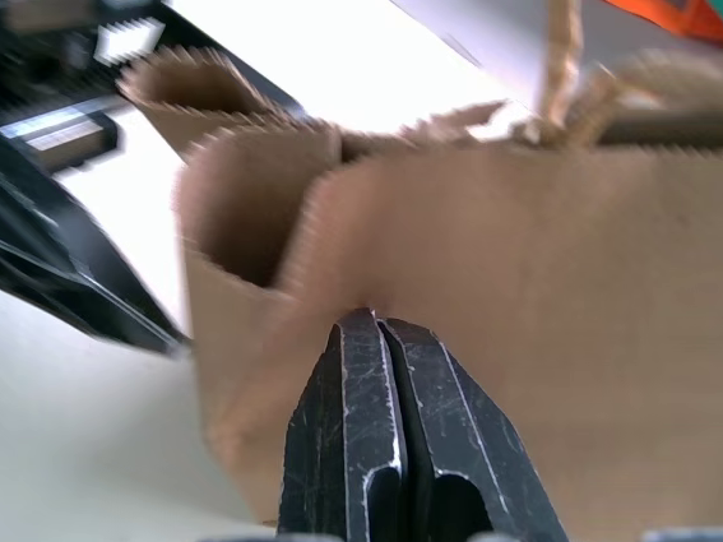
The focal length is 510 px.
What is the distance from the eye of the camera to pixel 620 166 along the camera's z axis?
0.089m

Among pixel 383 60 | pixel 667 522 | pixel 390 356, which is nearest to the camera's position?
pixel 390 356

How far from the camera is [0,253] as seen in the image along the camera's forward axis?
0.095 metres

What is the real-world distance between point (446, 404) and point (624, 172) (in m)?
0.055

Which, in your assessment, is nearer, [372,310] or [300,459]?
[300,459]

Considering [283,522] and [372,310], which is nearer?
[283,522]

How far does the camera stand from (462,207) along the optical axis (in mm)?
91

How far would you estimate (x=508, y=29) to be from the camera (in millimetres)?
345

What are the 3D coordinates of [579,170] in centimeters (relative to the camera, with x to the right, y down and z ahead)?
(3.9, -1.8, 9.2)

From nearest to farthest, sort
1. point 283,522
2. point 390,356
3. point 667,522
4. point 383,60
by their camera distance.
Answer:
1. point 283,522
2. point 390,356
3. point 667,522
4. point 383,60

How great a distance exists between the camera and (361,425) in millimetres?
63

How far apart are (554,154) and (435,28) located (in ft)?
0.955

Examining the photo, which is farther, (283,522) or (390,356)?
(390,356)

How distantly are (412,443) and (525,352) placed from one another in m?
0.050

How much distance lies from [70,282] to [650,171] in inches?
4.35

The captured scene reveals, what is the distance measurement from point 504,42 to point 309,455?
0.341 m

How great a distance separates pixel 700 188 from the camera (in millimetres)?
89

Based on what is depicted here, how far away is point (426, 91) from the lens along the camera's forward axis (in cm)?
30.5

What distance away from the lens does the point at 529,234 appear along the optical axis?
9.8 cm

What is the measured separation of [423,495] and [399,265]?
45 millimetres

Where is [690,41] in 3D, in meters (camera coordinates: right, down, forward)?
(0.227, -0.159, 0.355)

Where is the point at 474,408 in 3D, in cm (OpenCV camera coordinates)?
(1.5, 1.8, 6.8)

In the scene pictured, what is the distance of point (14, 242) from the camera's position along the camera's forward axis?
94mm
